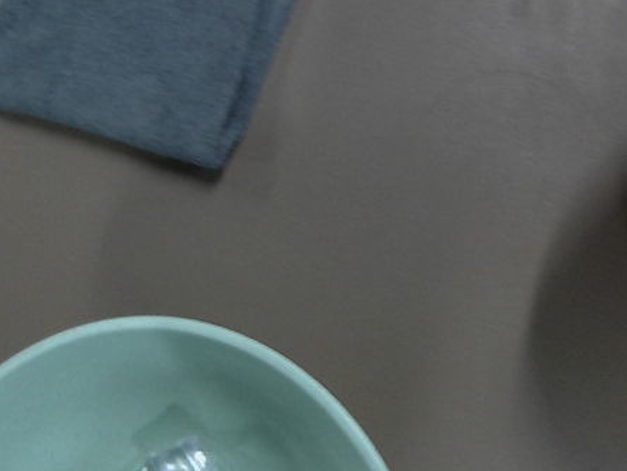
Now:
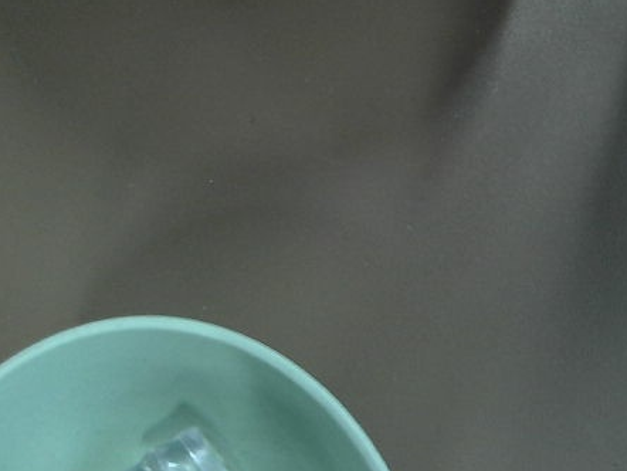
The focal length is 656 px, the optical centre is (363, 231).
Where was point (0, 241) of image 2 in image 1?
out of view
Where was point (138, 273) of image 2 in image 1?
out of view
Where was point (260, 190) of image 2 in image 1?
out of view
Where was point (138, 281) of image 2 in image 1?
out of view
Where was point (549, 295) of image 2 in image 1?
out of view
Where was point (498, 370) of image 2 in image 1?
out of view
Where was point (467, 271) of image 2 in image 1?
out of view
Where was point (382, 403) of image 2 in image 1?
out of view
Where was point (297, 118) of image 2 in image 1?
out of view
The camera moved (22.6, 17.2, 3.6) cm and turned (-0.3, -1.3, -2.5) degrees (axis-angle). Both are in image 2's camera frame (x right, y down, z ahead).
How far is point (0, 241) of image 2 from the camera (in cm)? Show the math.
Match in image 1: out of view, so can't triangulate
Depth by eye ≈ 23.5 cm
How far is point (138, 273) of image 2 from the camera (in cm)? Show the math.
Match in image 1: out of view, so can't triangulate
Depth by eye ≈ 23.1 cm
